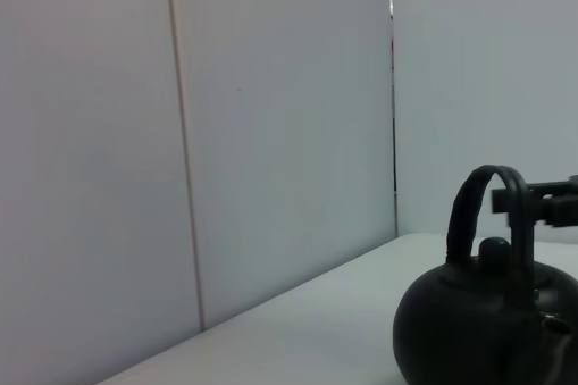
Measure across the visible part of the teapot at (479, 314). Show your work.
Real size: about 11.7 cm
Edges: (396, 362), (558, 269)
Apparent size = sqrt((558 - 396)^2 + (362 - 269)^2) = 187 px
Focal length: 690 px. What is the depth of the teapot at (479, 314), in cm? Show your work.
Depth = focal length * real size / apparent size = 690 * 11.7 / 187 = 43.2 cm
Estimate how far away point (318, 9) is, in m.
0.747
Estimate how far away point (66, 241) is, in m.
0.492
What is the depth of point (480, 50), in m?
0.863
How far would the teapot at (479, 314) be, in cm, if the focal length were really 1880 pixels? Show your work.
Depth = focal length * real size / apparent size = 1880 * 11.7 / 187 = 117.6 cm
